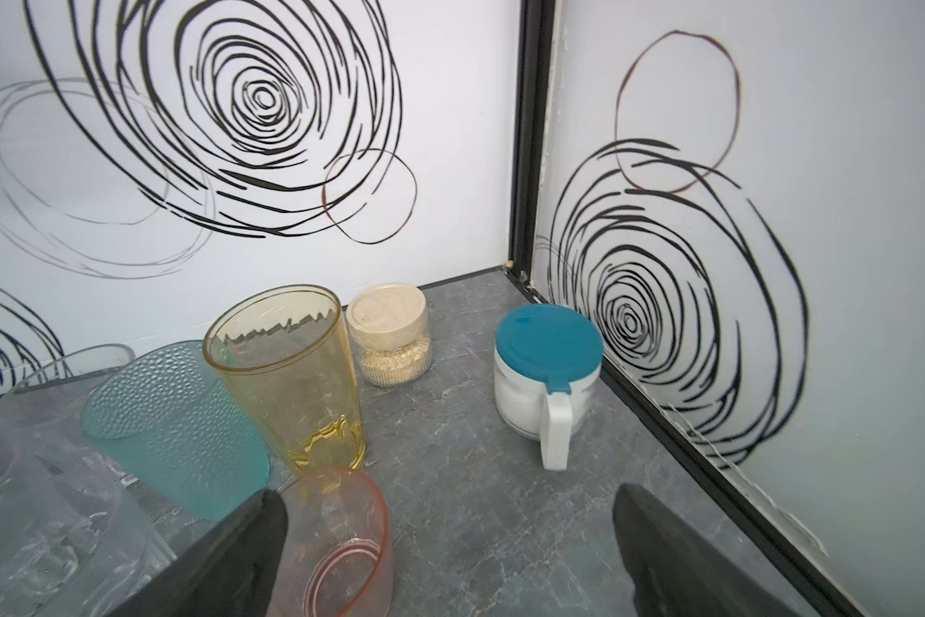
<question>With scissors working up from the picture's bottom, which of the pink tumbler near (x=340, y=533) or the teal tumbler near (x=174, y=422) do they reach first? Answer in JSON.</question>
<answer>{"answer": "the pink tumbler"}</answer>
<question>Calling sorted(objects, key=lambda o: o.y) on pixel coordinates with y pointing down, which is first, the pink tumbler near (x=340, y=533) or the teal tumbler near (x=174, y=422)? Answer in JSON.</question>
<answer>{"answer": "the teal tumbler"}</answer>
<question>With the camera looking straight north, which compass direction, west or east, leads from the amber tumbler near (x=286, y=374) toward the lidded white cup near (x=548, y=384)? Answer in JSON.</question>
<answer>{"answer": "east"}</answer>
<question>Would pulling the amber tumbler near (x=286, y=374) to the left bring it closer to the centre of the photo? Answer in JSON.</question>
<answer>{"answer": "no"}</answer>
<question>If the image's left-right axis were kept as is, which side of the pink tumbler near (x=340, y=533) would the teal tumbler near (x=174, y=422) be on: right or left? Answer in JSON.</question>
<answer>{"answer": "left"}</answer>
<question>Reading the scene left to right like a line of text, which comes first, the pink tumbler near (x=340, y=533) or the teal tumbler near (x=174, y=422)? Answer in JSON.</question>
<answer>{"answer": "the teal tumbler"}</answer>
